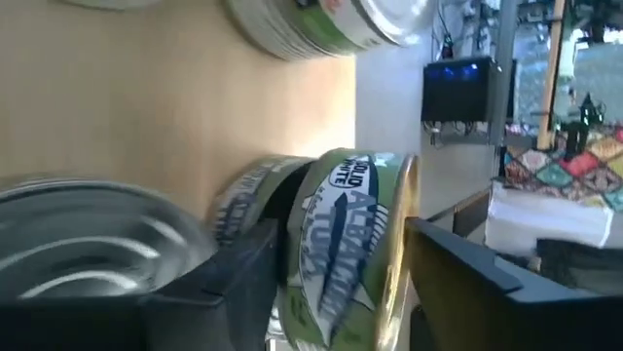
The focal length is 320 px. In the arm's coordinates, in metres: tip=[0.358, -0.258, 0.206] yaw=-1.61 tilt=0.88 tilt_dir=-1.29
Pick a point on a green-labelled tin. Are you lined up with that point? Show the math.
Green-labelled tin: at (341, 254)
Going straight down, the gripper lands at: (236, 202)
Gap right in the picture ≈ -0.018 m (measured in the arm's xy plane; from this camera angle, the point appears right of the landing spot)
Gap up in the picture ≈ -0.002 m
Picture right, in the arm's axes = (cos(yaw), sin(yaw)) = (cos(-1.61), sin(-1.61)) = (-0.039, -0.999)
Picture up, in the arm's axes = (-sin(yaw), cos(yaw)) = (0.999, -0.039)
Move = gap right × picture right + gap up × picture up = -0.018 × (-0.039, -0.999) + (-0.002) × (0.999, -0.039) = (-0.001, 0.018) m
Goal = tip + move = (0.358, -0.258) + (-0.001, 0.018) = (0.357, -0.240) m
Distance to move = √((-0.001)² + 0.018²) = 0.018 m
Lined up (within 0.02 m)? 0.018 < 0.02, so yes
